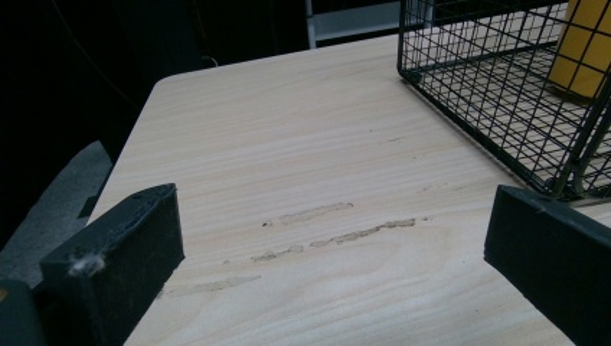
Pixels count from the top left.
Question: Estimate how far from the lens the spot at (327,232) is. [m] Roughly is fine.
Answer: 0.18m

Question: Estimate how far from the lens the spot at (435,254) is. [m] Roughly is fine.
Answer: 0.16m

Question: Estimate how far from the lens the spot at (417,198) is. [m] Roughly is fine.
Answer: 0.20m

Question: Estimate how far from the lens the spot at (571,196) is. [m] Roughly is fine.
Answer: 0.17m

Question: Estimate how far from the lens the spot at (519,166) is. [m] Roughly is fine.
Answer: 0.20m

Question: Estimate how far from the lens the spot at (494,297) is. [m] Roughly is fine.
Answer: 0.14m

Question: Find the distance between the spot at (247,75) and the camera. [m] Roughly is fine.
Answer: 0.41m

